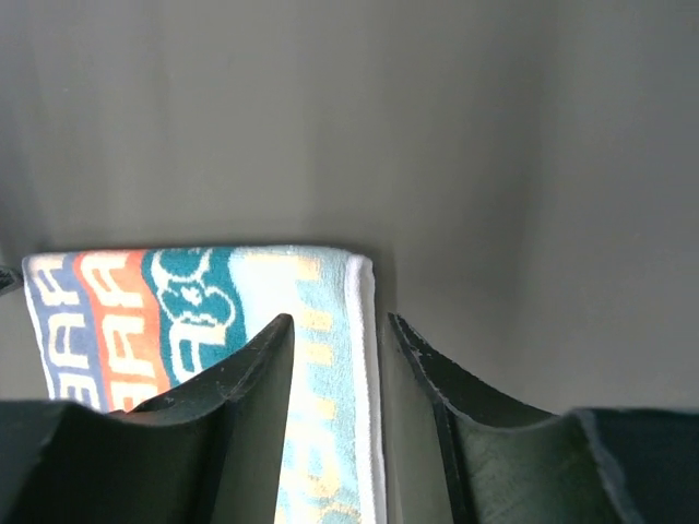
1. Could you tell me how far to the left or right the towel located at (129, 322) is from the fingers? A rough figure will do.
Best guess: 13 cm left.
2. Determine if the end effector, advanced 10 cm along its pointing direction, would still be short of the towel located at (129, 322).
No.
